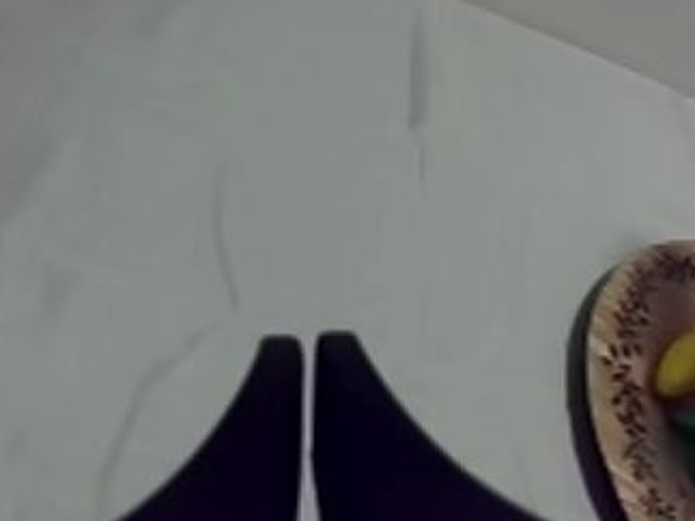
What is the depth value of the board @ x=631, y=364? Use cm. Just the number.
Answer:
40.9
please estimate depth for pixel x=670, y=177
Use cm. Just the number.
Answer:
57.8
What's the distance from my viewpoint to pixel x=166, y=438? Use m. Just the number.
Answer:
0.318
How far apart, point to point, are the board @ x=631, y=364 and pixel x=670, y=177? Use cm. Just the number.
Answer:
22.3
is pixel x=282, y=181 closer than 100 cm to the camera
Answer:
Yep
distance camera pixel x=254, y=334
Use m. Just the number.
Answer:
0.364
